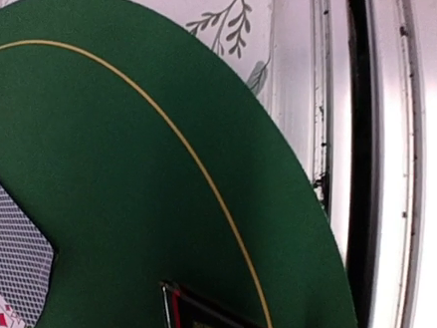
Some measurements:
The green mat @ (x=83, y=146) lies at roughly 16.6 centimetres from the camera.
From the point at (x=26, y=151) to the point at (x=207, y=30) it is 12.4 centimetres.
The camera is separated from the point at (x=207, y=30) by 15.4 centimetres.
